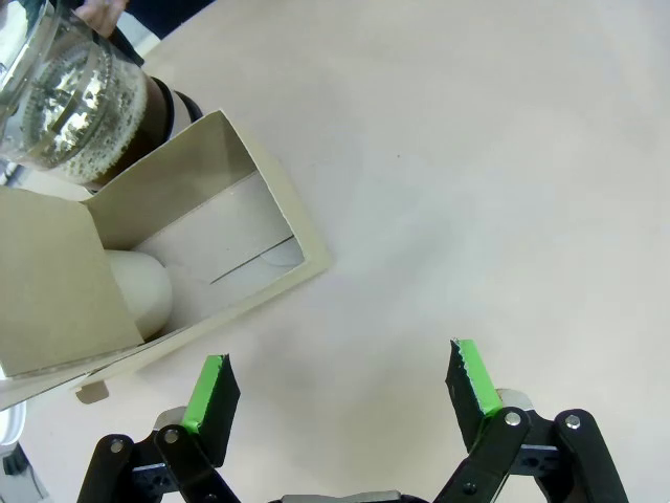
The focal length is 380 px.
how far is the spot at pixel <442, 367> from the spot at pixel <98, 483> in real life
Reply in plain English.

approx 20.3 centimeters

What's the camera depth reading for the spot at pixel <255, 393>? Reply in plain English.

Approximately 24.1 centimeters.

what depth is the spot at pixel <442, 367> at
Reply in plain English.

It's about 22.6 centimeters away.

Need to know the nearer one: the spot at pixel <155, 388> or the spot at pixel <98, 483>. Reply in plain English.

The spot at pixel <98, 483> is nearer the lens.

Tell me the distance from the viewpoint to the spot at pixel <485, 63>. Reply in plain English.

Somewhere near 23.7 centimeters.

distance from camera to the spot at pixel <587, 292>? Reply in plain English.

It's 21.5 centimeters away.

